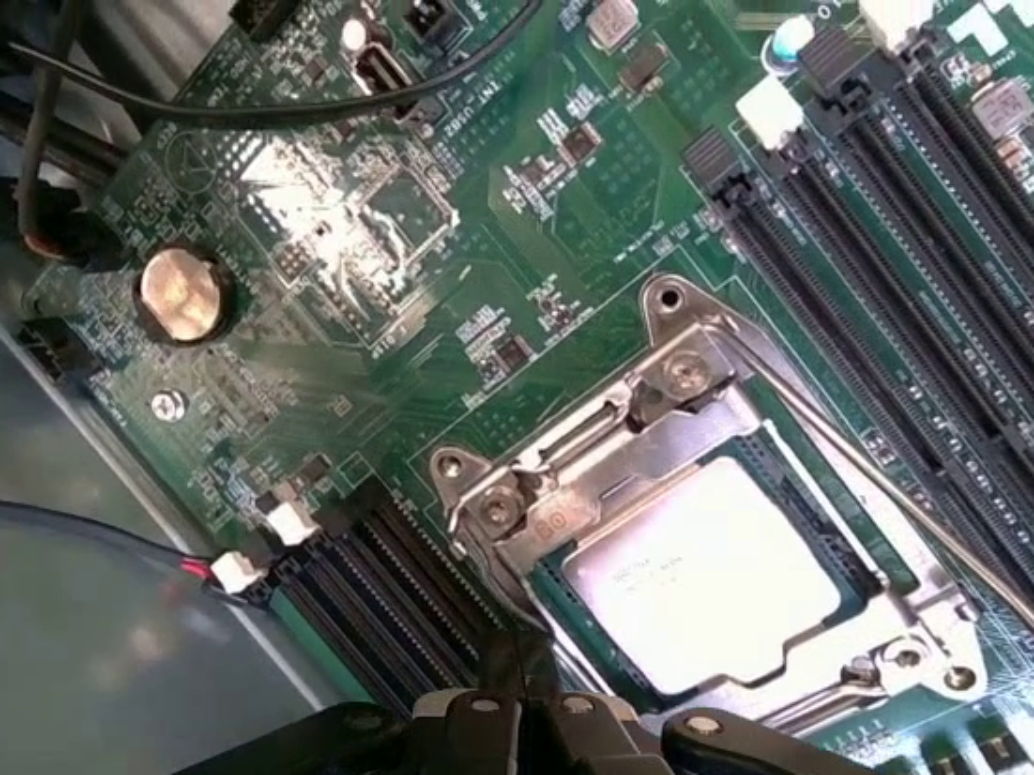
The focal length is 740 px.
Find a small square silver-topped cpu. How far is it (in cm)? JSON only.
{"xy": [702, 582], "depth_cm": 14.7}
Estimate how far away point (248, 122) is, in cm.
12.8
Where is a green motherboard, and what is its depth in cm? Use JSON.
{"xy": [443, 261], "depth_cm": 15.0}
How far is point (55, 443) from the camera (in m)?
0.170
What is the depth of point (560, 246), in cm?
14.3
